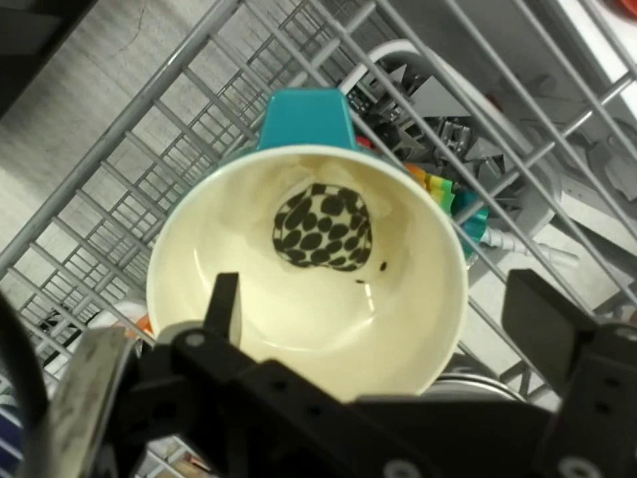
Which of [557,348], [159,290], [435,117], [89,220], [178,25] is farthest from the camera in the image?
[89,220]

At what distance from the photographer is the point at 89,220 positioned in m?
1.01

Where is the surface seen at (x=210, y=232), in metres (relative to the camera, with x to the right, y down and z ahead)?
(-0.047, -0.003, 0.210)

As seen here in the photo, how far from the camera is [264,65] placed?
2.968 feet

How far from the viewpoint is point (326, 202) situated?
0.663ft

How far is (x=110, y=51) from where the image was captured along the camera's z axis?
898mm

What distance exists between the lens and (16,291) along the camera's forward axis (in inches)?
42.05

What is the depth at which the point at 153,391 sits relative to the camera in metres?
0.10

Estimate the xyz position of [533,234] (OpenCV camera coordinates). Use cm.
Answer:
(31.3, -0.6, 73.1)

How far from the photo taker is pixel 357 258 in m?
0.21

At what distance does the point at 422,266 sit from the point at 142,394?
0.449 ft

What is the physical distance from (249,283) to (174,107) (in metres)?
0.81

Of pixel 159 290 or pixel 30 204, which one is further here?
pixel 30 204

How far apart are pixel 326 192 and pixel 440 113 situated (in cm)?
52.8

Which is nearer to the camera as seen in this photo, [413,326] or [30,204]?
[413,326]

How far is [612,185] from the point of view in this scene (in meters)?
0.64

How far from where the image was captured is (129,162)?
3.190ft

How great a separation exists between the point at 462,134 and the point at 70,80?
2.396ft

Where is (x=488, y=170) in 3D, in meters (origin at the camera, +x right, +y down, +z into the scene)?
(0.238, -0.096, 0.703)

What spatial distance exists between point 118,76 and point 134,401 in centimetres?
95.1

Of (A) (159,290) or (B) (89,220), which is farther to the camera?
(B) (89,220)

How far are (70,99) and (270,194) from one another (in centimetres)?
89.2

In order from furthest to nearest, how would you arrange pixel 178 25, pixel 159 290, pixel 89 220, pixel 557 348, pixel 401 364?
pixel 89 220 > pixel 178 25 > pixel 401 364 > pixel 159 290 > pixel 557 348
